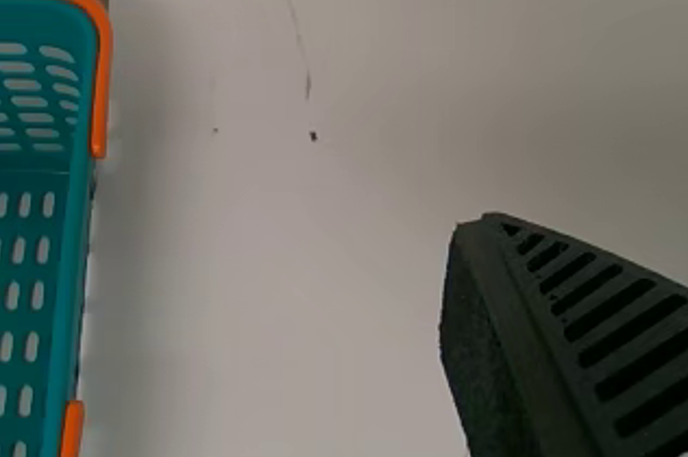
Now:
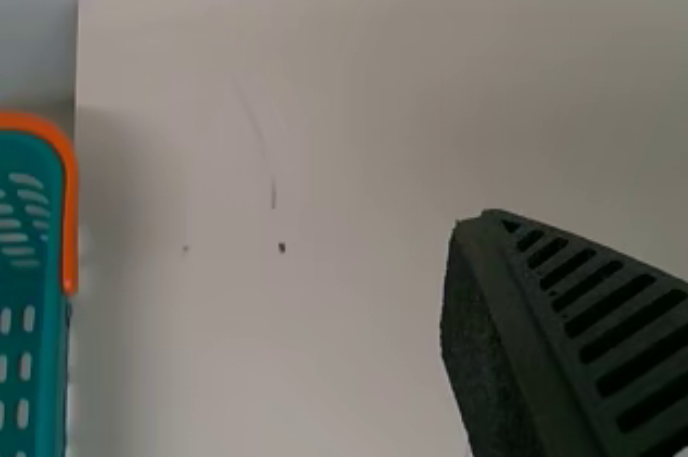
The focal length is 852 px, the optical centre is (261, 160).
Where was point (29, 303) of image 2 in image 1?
[50, 190]
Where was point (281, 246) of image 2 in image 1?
[312, 137]
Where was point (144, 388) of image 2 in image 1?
[166, 262]
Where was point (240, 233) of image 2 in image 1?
[272, 119]
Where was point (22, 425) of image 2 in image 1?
[37, 306]
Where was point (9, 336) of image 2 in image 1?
[28, 219]
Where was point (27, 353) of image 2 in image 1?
[45, 237]
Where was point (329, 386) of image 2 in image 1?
[354, 273]
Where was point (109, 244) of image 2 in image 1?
[138, 121]
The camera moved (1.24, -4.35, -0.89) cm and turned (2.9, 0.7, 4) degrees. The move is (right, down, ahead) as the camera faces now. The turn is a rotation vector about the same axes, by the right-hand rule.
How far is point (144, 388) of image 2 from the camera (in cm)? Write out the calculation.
Same point in image 1: (166, 262)
Lens distortion: small
Corrected for the turn = (166, 262) rotated by (-2.9, -0.7, -4) degrees = (164, 313)
Parallax in y = 313 - 388 = -75 px
Pixels from centre = 313 - 160 = 153 px
Depth = (focal length * move down - pixels from centre * move ahead) / parallax = (852 * (-4.35) - 153 * (-0.89)) / (-75) = (-3706.2 - (-136.17)) / (-75) = -3570.03 / (-75) = 47.6 cm
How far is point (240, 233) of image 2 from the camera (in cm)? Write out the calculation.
Same point in image 1: (272, 119)
Lens distortion: small
Corrected for the turn = (272, 119) rotated by (-2.9, -0.7, -4) degrees = (260, 162)
Parallax in y = 162 - 233 = -71 px
Pixels from centre = 162 - 160 = 2 px
Depth = (focal length * move down - pixels from centre * move ahead) / parallax = (852 * (-4.35) - 2 * (-0.89)) / (-71) = (-3706.2 - (-1.78)) / (-71) = -3704.42 / (-71) = 52.2 cm
